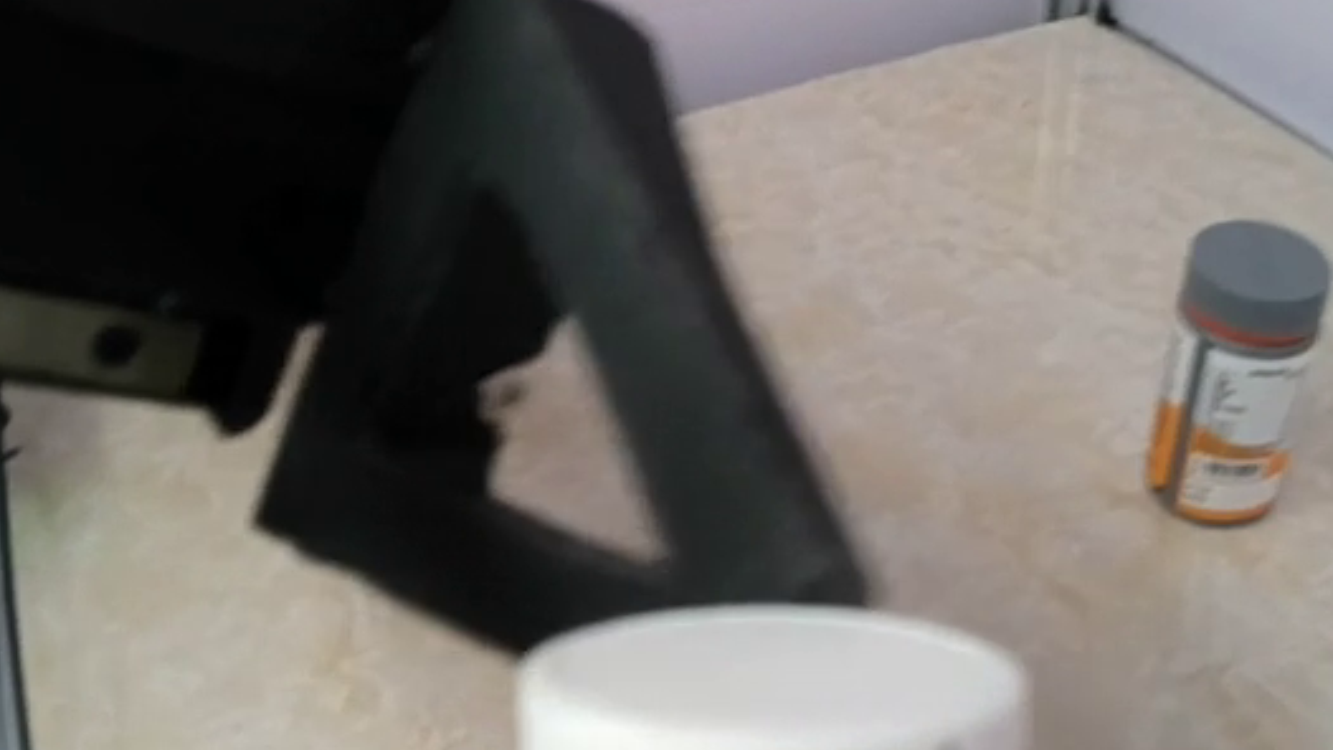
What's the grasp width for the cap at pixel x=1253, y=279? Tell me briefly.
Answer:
Side to side, the width of the cap at pixel x=1253, y=279 is about 0.048 m.
